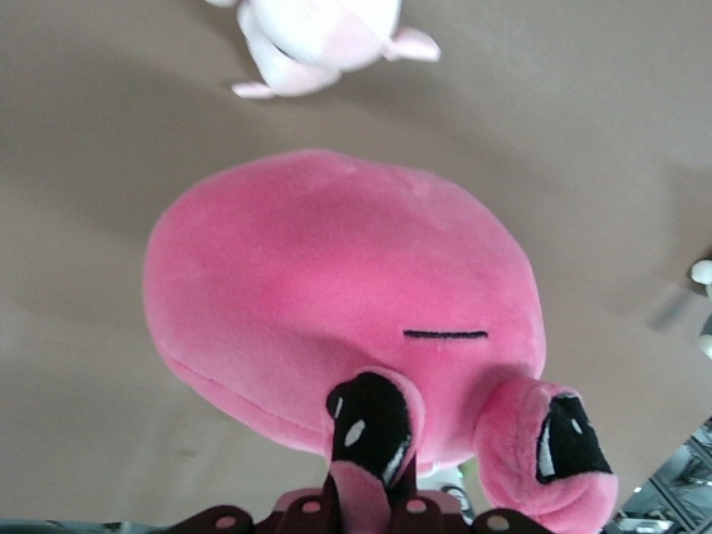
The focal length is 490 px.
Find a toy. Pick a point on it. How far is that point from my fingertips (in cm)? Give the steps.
Where the fingertips would meet: pixel (375, 488), depth: about 16.4 cm
Toy: pixel (342, 299), depth: about 16.7 cm
Ahead = object depth - fingertip depth = 16.7 - 16.4 = 0.3 cm
Right of the fingertips: about -1.1 cm
Down from the fingertips: about -6.4 cm
Total distance = sqrt(ahead^2 + right^2 + down^2) = sqrt(0.3^2 + (-1.1)^2 + (-6.4)^2) = 6.5 cm
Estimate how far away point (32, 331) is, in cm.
52.2
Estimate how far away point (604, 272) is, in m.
0.73
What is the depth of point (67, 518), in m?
0.68
